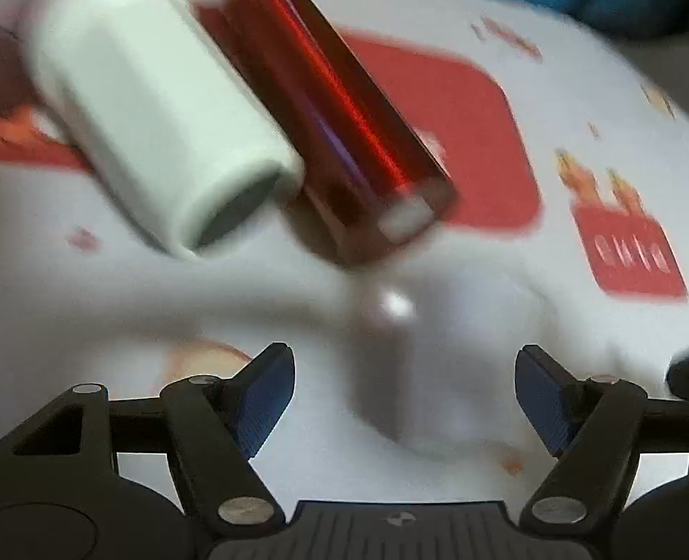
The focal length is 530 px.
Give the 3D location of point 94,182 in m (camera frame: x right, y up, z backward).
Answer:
(-0.128, 0.046, -0.246)

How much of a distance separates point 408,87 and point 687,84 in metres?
0.404

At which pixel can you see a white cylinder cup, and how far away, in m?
[163,117], 0.194 m

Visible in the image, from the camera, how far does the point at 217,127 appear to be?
19.5 centimetres

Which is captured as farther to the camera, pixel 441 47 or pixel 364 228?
pixel 441 47

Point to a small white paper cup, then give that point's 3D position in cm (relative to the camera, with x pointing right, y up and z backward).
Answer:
(441, 366), at (4.6, -4.2, -25.1)

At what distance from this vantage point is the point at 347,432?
8.71 inches

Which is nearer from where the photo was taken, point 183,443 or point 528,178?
point 183,443

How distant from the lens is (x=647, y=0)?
470mm

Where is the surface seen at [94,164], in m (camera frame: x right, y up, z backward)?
(-0.132, 0.057, -0.251)

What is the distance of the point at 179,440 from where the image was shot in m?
0.082

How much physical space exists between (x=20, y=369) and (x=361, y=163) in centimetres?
17.7

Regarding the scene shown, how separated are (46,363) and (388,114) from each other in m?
0.198

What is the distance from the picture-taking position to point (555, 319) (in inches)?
11.18

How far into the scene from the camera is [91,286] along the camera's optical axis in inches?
8.65

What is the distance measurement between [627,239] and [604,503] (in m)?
0.333

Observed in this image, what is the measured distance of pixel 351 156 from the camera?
23.8cm

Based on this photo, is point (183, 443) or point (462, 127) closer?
point (183, 443)

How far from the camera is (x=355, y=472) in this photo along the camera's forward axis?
0.698ft
